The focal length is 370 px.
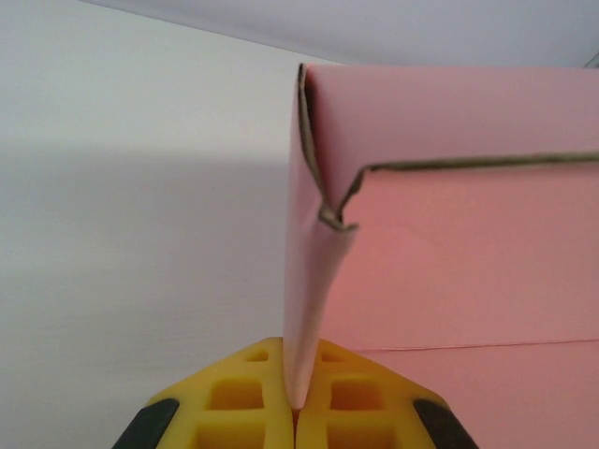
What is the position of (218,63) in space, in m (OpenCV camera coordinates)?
(-0.075, -0.156, 0.354)

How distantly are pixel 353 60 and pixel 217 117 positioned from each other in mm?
295

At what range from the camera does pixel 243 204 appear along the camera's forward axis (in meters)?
0.261

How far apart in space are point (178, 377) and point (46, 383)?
0.056 m

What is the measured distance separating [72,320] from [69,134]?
0.429 feet

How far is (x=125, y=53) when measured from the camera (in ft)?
1.018

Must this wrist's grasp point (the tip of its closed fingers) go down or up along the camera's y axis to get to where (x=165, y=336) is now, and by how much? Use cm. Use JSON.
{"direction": "down", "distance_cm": 2.3}

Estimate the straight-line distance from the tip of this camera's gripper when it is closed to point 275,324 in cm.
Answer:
12.4

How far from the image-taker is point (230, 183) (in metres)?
0.268

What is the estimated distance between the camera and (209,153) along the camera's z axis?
27.8cm

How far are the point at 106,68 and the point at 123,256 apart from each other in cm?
17.5

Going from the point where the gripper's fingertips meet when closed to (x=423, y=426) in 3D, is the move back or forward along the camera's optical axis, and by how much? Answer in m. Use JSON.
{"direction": "back", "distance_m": 0.037}

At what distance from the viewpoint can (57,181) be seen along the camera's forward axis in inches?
8.57

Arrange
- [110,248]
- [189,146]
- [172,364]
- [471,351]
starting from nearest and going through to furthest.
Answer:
[471,351] → [172,364] → [110,248] → [189,146]

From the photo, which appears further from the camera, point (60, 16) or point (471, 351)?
point (60, 16)

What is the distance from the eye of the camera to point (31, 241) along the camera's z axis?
0.628ft

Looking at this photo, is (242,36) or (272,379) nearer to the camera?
(272,379)

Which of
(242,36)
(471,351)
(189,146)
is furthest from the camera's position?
(242,36)

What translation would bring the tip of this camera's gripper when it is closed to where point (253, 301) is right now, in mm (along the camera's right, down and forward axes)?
(-28, 11, 126)

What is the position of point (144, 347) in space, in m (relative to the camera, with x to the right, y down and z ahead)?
(-0.075, 0.061, 0.182)

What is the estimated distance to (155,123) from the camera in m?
0.276

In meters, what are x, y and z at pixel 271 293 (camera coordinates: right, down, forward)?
(-0.015, 0.042, 0.227)

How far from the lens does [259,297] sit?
0.222 metres

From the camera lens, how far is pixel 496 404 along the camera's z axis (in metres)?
0.140

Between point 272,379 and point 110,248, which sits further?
point 110,248

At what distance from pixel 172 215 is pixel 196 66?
17.4 centimetres

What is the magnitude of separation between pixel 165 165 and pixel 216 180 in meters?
0.037
